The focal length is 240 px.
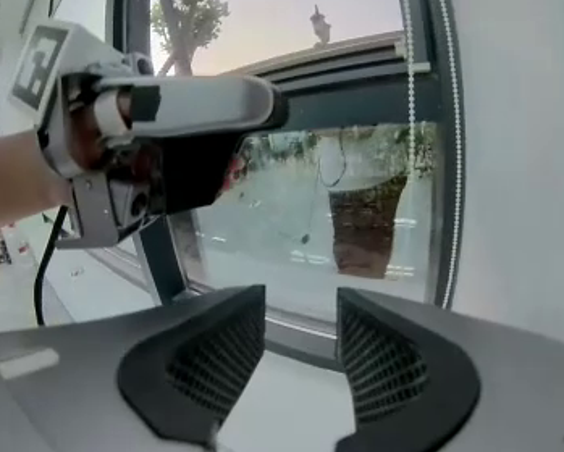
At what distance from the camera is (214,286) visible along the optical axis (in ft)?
3.061

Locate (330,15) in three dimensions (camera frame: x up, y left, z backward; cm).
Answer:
(38.0, -8.5, -33.3)

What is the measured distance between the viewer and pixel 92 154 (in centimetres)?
13.2

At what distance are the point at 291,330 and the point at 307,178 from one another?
1.467 feet

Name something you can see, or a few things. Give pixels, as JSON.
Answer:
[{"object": "bead chain", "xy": [456, 204]}]

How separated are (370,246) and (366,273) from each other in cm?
7.9

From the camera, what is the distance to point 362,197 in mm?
490

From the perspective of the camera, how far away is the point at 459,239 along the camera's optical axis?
1.065 feet

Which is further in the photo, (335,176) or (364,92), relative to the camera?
(335,176)

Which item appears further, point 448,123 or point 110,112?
point 448,123

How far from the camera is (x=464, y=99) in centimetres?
24.1

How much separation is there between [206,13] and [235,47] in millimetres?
155

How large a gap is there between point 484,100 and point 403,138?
0.169m

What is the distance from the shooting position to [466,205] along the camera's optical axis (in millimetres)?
298

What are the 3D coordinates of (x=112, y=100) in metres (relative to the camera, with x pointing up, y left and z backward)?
(0.066, 0.100, -0.113)

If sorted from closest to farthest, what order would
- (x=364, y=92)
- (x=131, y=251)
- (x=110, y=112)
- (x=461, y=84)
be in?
(x=110, y=112), (x=461, y=84), (x=364, y=92), (x=131, y=251)

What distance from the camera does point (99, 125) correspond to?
0.122 metres

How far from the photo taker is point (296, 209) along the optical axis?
0.589 meters
